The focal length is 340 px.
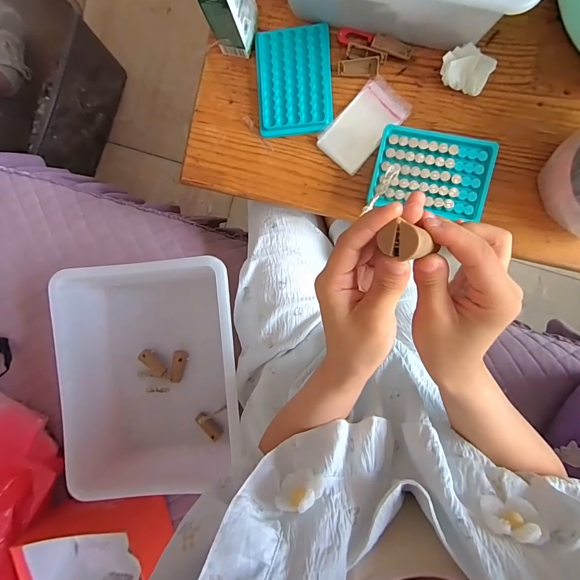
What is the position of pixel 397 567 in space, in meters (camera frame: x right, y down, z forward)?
(0.074, 0.190, 0.233)

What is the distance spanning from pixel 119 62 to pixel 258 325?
3.319 feet

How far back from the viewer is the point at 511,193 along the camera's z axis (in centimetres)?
42.2

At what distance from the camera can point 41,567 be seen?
52.3 cm

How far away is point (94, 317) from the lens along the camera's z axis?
1.716 ft

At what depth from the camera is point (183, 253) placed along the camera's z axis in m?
0.58

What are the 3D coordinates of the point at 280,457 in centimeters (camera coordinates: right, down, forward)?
(-0.9, 14.5, 29.5)

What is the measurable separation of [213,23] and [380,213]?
37.4 cm

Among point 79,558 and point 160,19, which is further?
point 160,19

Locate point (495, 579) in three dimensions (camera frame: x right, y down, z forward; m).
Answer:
(0.121, 0.171, 0.200)

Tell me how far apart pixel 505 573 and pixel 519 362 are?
41.4 centimetres

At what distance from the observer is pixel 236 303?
54.1 centimetres

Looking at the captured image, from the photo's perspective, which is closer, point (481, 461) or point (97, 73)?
point (481, 461)

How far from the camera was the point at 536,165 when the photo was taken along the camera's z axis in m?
0.41

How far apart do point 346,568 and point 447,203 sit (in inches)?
14.44

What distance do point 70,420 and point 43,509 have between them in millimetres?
168

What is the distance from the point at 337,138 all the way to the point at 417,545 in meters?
0.43

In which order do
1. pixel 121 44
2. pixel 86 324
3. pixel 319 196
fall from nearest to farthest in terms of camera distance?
pixel 319 196, pixel 86 324, pixel 121 44

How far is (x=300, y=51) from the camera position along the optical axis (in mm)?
432

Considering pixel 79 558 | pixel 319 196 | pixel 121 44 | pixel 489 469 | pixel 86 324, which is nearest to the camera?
pixel 489 469

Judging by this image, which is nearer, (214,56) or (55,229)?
(214,56)

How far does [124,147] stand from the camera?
1.06 m

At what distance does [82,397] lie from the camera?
506 mm
